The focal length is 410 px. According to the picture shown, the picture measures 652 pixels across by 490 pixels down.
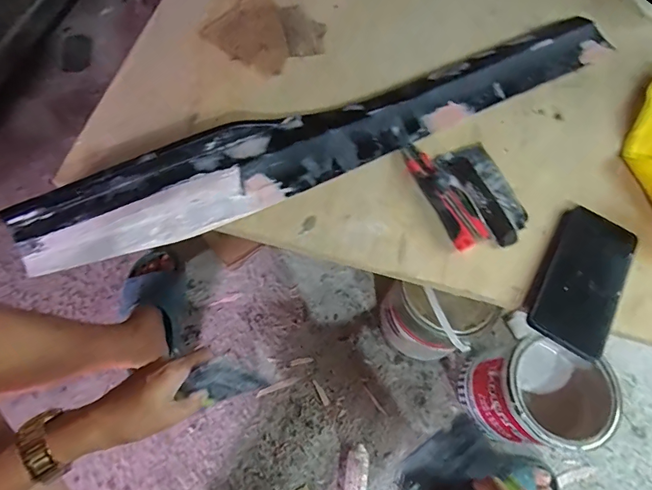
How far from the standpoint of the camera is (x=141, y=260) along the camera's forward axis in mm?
815

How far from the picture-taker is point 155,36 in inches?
20.82

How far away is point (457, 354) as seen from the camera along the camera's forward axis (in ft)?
2.708

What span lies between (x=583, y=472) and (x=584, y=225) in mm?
542

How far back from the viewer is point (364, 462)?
705 millimetres

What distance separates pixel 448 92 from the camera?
1.691 ft

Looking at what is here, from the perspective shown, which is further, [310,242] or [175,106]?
[175,106]

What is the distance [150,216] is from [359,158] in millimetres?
239

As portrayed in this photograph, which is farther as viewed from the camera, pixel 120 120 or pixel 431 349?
pixel 431 349

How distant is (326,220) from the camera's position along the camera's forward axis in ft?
1.503

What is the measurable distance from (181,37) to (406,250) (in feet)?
1.365

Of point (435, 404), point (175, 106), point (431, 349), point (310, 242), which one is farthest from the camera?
point (435, 404)

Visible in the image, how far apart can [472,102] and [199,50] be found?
1.194ft

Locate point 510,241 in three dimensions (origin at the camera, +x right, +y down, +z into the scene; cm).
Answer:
(21.0, -0.4, 46.6)

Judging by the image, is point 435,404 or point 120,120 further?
point 435,404

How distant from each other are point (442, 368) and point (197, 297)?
1.675 ft

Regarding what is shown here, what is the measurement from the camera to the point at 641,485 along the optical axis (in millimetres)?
748

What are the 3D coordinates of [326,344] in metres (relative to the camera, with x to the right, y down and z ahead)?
(0.000, 0.194, 0.805)

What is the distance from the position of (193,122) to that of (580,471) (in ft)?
2.858

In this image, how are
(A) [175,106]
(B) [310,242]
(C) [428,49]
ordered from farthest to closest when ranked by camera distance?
1. (C) [428,49]
2. (A) [175,106]
3. (B) [310,242]

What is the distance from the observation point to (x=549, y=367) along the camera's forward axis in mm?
694

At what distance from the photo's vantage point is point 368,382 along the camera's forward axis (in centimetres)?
78.6

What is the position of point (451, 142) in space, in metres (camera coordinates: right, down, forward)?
(0.156, -0.128, 0.507)
